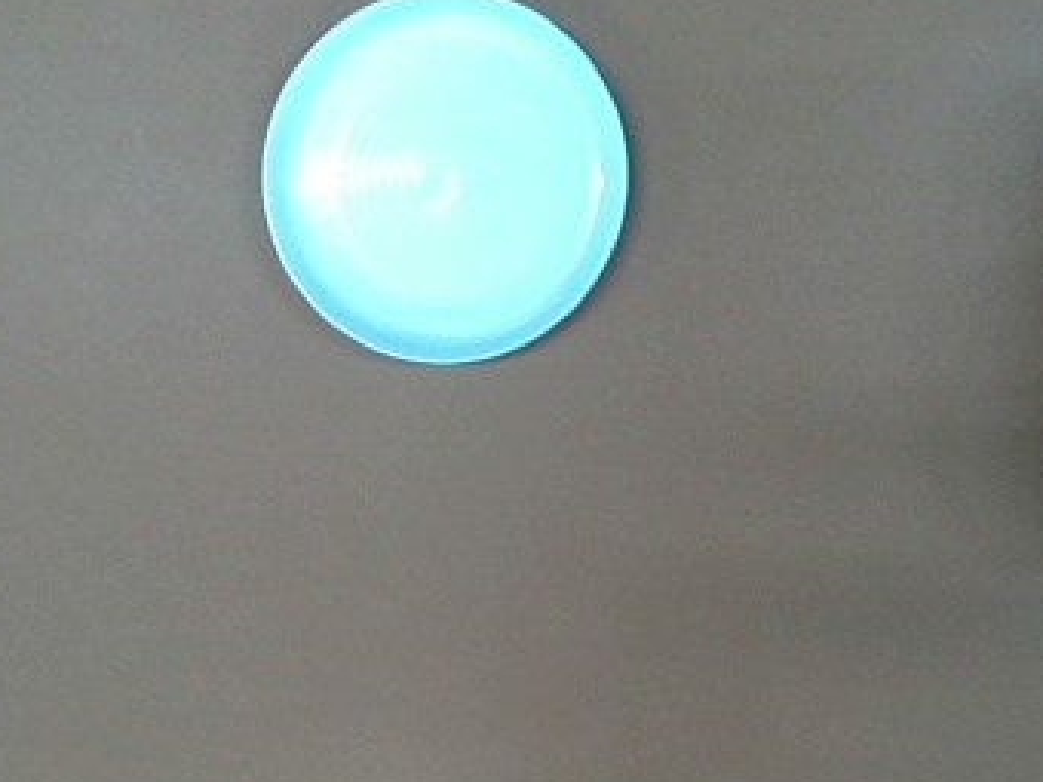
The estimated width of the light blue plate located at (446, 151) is 7in.
